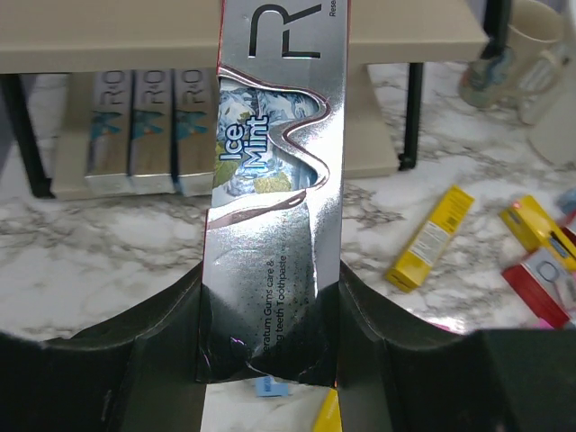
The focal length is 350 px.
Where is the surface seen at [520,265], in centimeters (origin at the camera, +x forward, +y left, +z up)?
(44.3, -29.3, -5.8)

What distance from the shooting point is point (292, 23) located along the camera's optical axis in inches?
4.93

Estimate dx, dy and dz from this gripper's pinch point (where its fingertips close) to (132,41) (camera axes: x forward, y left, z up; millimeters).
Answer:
(123, 117, 158)

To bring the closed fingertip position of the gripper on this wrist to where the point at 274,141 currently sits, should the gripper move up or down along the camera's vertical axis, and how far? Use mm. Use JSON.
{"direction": "up", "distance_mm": 45}

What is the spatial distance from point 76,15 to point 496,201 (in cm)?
55.6

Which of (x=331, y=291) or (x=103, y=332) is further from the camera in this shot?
(x=331, y=291)

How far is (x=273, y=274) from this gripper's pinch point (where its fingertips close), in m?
0.04

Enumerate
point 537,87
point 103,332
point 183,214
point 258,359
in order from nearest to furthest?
1. point 103,332
2. point 258,359
3. point 183,214
4. point 537,87

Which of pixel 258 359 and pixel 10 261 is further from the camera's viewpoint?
pixel 10 261

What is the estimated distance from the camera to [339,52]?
0.406ft

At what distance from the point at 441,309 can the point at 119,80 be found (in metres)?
0.52

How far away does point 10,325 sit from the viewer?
0.39m

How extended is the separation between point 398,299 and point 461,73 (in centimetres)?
44.6

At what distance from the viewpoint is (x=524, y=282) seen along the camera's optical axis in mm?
449

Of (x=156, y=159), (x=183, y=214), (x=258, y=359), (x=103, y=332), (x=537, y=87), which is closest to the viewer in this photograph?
(x=103, y=332)

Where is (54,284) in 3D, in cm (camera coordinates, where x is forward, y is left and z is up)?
(41.5, 28.1, -7.7)

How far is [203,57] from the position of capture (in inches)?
11.27

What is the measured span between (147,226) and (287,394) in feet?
0.88

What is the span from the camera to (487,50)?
33.0 centimetres

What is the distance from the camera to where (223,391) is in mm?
387

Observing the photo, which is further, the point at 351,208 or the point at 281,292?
the point at 351,208

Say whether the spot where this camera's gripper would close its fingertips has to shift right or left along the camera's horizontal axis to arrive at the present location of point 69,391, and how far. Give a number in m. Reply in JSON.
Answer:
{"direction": "left", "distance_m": 0.026}

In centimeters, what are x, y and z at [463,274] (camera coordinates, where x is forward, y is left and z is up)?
(47.1, -23.3, -7.2)

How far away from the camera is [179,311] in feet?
0.29

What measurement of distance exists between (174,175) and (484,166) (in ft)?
1.52

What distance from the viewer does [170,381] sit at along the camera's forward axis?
0.08 meters

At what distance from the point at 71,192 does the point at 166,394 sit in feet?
1.45
